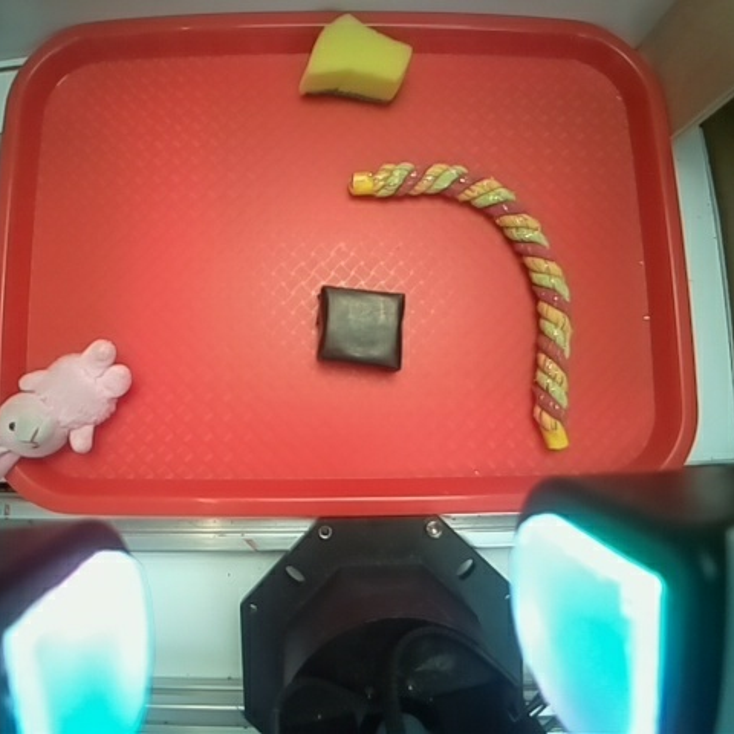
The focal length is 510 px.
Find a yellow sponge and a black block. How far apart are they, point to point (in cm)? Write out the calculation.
Yellow sponge: at (358, 60), depth: about 28.9 cm
Black block: at (361, 329), depth: about 27.0 cm
Offset in the image plane: about 16.1 cm
Depth offset = 28.9 - 27.0 = 1.9 cm
Total distance = sqrt(offset in the image plane^2 + depth offset^2) = sqrt(16.1^2 + 1.9^2) = 16.2 cm
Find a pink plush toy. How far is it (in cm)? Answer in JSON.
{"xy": [48, 410], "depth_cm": 25.8}
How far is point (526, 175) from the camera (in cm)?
30.5
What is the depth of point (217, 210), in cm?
29.7
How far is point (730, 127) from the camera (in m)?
0.297
